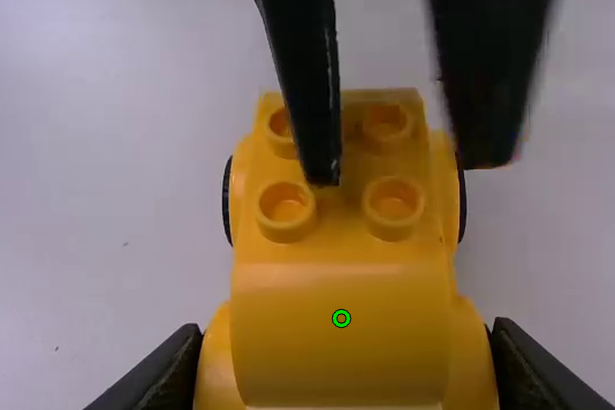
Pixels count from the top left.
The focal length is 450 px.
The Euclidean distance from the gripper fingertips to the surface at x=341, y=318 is 2.8 cm.
